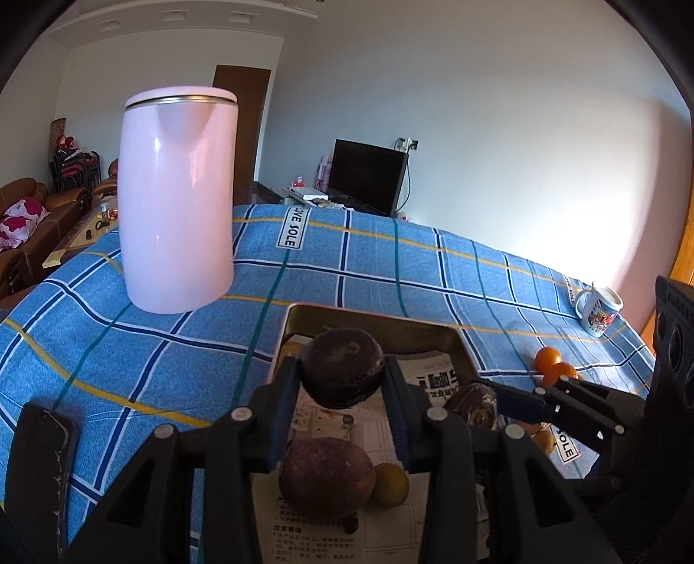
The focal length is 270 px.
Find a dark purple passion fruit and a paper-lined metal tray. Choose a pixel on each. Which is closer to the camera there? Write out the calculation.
Dark purple passion fruit: at (343, 367), depth: about 10.5 cm
Paper-lined metal tray: at (347, 313), depth: about 21.7 cm
Comparison: 10.5 < 21.7
Answer: dark purple passion fruit
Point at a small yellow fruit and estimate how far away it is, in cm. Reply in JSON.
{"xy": [391, 484], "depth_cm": 11.8}
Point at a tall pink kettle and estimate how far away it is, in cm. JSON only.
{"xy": [178, 200], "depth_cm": 18.7}
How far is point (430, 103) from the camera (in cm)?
131.2
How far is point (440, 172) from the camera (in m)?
1.419
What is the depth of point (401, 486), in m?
0.119
